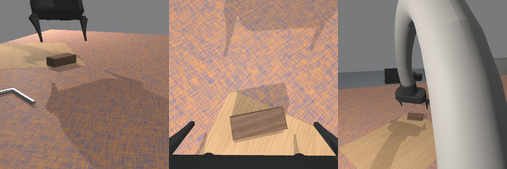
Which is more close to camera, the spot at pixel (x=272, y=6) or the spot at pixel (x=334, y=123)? The spot at pixel (x=334, y=123) is nearer.
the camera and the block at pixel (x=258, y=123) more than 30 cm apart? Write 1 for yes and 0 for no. 0
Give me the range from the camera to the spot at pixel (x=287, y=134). Close to 14.9 cm.
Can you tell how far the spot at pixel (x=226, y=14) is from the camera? It's roughly 17.9 cm from the lens.
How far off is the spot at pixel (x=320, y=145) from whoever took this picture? About 14.8 cm from the camera.
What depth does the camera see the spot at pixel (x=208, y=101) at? That's 15.2 cm.
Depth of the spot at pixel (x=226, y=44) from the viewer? Around 17.0 cm.
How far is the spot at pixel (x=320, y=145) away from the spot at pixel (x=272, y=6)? Close to 20.6 cm.
